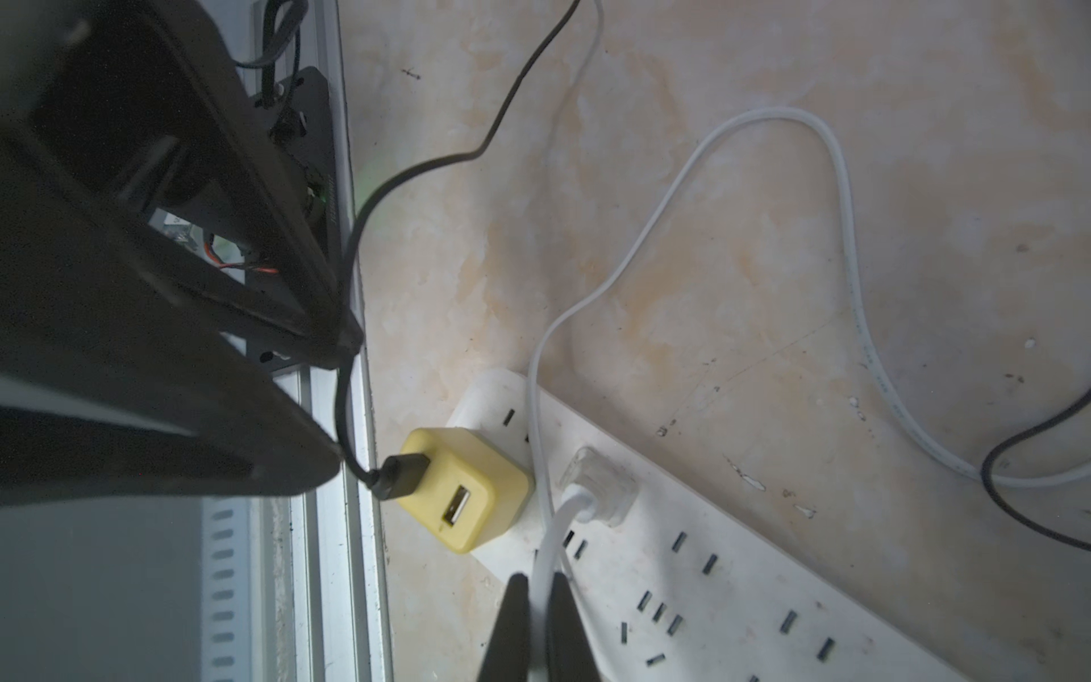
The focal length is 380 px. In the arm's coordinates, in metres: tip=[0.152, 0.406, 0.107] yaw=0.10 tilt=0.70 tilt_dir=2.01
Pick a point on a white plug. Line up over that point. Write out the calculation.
White plug: pixel (599, 483)
Where the gripper would land: (581, 525)
Offset right in the image: about 0.008 m
Offset up in the image: about 0.015 m
Image right, in the arm's axes = (cos(yaw), sin(yaw)) = (cos(0.10), sin(0.10)) = (0.995, 0.100)
Image up, in the arm's axes = (-sin(yaw), cos(yaw)) = (-0.100, 0.995)
Move = offset right * image right + offset up * image up = 0.008 * (0.995, 0.100) + 0.015 * (-0.100, 0.995) = (0.006, 0.016) m
New position = tip + move = (0.152, 0.406) + (0.006, 0.016) = (0.158, 0.422) m
Length of the move = sqrt(0.006^2 + 0.016^2) = 0.017 m
Lined up before the move (within 0.02 m)? 0.017 < 0.02, so yes
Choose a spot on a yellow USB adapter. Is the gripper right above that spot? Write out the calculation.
Yellow USB adapter: pixel (465, 489)
Where the gripper would land: (581, 525)
Offset right in the image: about -0.035 m
Offset up in the image: about 0.015 m
Image right, in the arm's axes = (cos(yaw), sin(yaw)) = (cos(0.10), sin(0.10)) = (0.995, 0.100)
Image up, in the arm's axes = (-sin(yaw), cos(yaw)) = (-0.100, 0.995)
Move = offset right * image right + offset up * image up = -0.035 * (0.995, 0.100) + 0.015 * (-0.100, 0.995) = (-0.036, 0.011) m
New position = tip + move = (0.152, 0.406) + (-0.036, 0.011) = (0.116, 0.417) m
Length of the move = sqrt((-0.036)^2 + 0.011^2) = 0.038 m
Lined up (within 0.02 m)? 0.038 >= 0.02, so no
